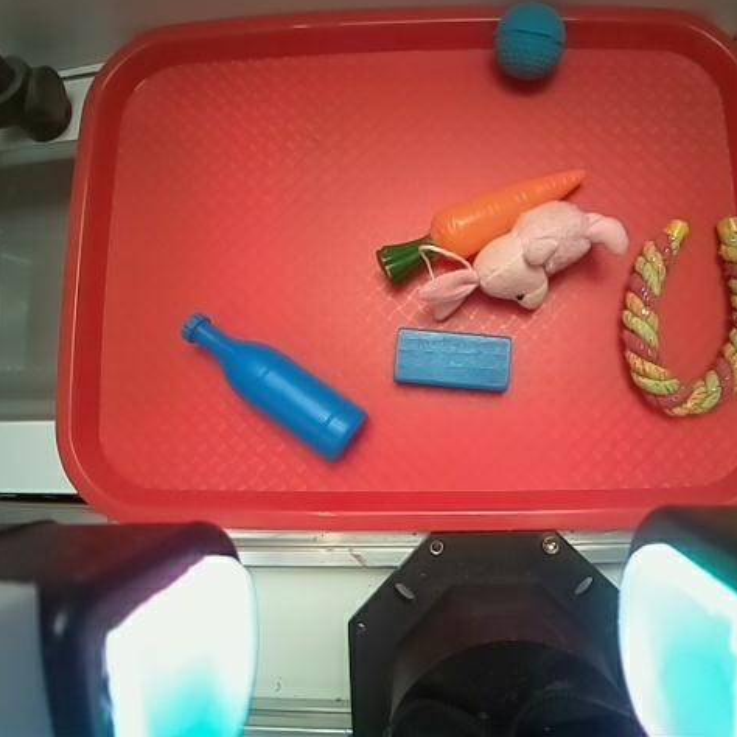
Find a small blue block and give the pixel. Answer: [454, 358]
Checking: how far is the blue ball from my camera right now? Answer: 30.7 centimeters
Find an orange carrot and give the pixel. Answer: [498, 218]
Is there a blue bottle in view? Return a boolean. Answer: true
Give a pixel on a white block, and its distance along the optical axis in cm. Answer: not in view
